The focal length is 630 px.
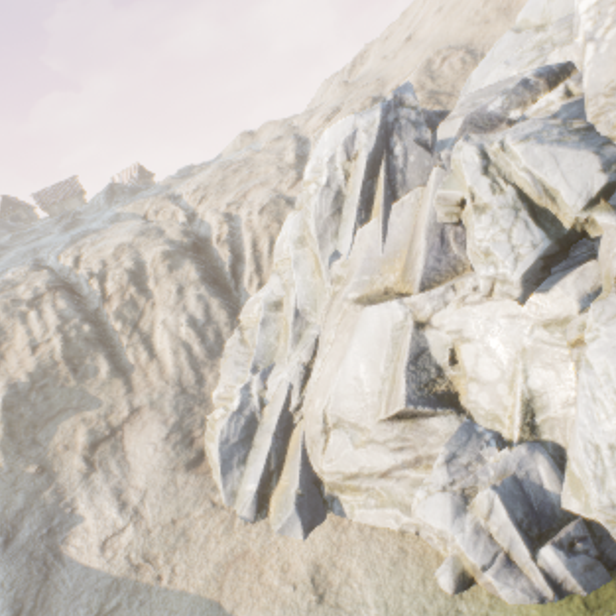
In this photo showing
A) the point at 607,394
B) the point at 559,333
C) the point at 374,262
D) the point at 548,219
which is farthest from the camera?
the point at 374,262

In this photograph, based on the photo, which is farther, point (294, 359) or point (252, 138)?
point (252, 138)

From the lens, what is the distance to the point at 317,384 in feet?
72.7

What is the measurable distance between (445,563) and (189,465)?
12028 mm

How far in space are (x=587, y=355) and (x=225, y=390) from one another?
644 inches

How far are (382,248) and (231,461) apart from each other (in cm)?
957

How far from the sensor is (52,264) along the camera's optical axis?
47.7 meters

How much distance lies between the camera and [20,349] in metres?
34.0

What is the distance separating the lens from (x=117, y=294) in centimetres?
3566

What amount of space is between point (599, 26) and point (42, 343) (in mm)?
29133

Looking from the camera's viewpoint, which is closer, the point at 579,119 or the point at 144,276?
the point at 579,119

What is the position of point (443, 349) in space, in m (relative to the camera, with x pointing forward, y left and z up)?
(18.85, -4.18, -1.30)

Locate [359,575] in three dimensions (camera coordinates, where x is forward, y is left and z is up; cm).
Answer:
(1711, -147, -751)

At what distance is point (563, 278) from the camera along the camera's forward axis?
668 inches

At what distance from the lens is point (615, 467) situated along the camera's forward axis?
42.3 feet

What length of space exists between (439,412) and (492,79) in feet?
56.2

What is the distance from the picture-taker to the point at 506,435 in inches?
650

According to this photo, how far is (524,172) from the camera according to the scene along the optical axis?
1796cm

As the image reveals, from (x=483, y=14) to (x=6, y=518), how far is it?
1703 inches

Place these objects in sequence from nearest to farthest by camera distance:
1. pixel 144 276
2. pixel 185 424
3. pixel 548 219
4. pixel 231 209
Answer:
1. pixel 548 219
2. pixel 185 424
3. pixel 144 276
4. pixel 231 209

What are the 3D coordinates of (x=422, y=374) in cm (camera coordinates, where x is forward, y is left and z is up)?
(1896, -355, -209)

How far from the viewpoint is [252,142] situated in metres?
64.5
